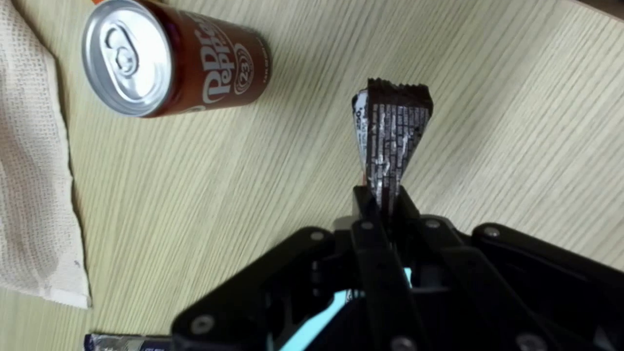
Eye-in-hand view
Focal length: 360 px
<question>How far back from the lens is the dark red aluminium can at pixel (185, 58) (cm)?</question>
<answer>16.9 cm.</answer>
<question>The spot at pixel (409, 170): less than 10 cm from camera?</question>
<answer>No.</answer>
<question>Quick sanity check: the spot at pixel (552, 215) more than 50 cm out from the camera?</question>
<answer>No.</answer>
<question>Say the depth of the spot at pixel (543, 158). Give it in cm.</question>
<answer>21.4 cm.</answer>
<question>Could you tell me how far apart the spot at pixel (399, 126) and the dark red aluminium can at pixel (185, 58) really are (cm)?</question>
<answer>10.5 cm.</answer>
